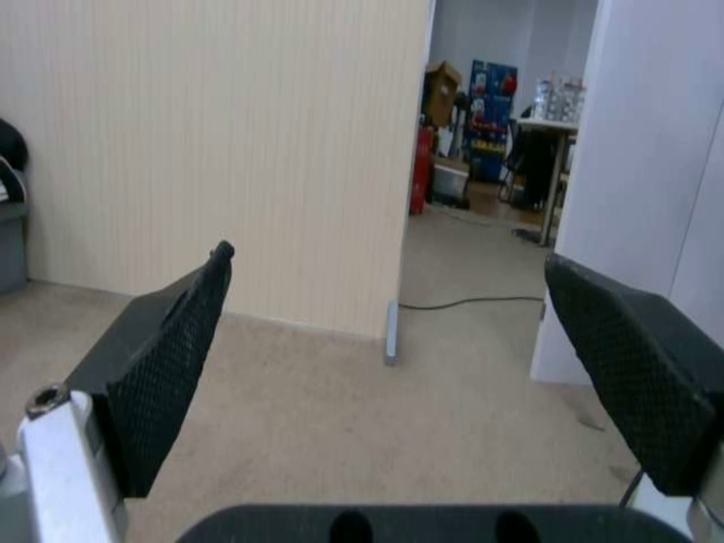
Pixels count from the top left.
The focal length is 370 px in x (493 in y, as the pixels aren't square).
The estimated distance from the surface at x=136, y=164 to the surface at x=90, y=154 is fourteen centimetres.
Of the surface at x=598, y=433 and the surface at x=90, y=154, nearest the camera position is the surface at x=598, y=433.
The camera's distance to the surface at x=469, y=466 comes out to seventy-eight centimetres.
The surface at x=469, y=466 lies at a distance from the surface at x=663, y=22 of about ninety-six centimetres.
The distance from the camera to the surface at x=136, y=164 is one hundred eleven centimetres.
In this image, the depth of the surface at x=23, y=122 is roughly one hundred ten centimetres.
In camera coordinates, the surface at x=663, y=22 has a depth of ninety-two centimetres.
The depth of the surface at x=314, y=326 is one hundred twenty centimetres.
